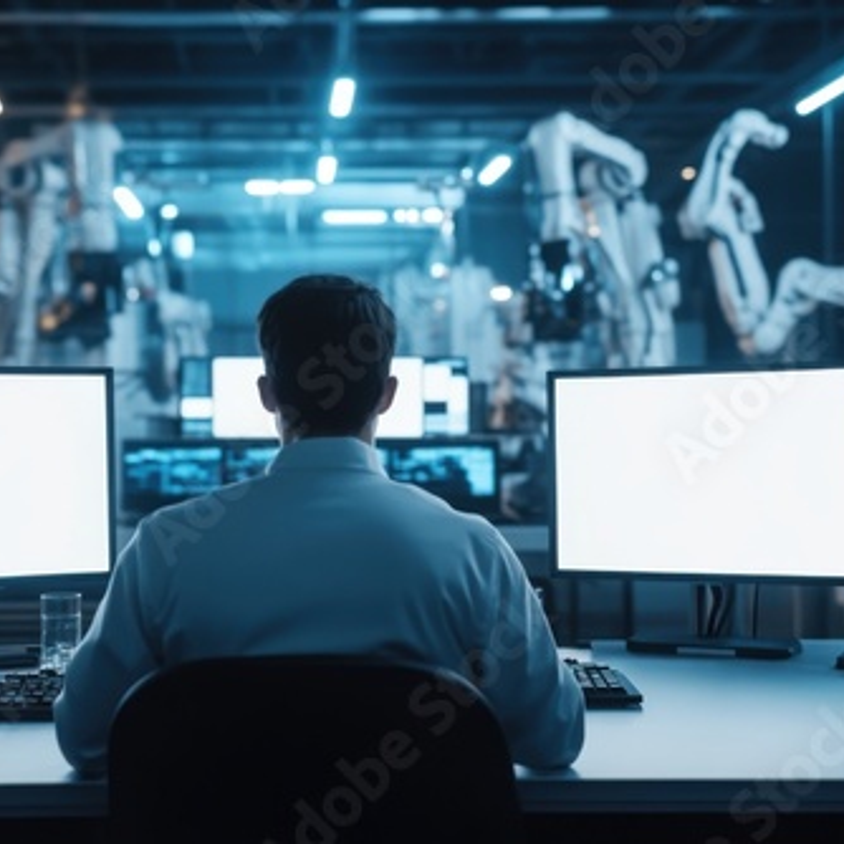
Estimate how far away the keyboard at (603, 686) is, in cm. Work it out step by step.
Opposite edges: (565, 660), (639, 705)
Actual size ≈ 11.7 cm
Size in the image = √((639 - 565)² + (705 - 660)²) = 87 px
Focal length ≈ 1190 px
Depth = focal length · actual size / size in the image = 1190 · 11.7 / 87 = 160.0 cm
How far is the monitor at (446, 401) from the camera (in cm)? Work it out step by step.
Opposite edges: (447, 357), (447, 436)
Actual size ≈ 35.1 cm
Size in the image = 436 - 357 = 79 px
Depth = focal length · actual size / size in the image = 1190 · 35.1 / 79 = 528.7 cm
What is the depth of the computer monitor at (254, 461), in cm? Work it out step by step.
Opposite edges: (223, 450), (278, 450)
Actual size ≈ 18.7 cm
Size in the image = 278 - 223 = 55 px
Depth = focal length · actual size / size in the image = 1190 · 18.7 / 55 = 404.6 cm
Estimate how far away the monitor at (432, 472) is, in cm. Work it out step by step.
Opposite edges: (384, 468), (499, 471)
Actual size ≈ 36.5 cm
Size in the image = √((499 - 384)² + (471 - 468)²) = 115 px
Depth = focal length · actual size / size in the image = 1190 · 36.5 / 115 = 377.7 cm
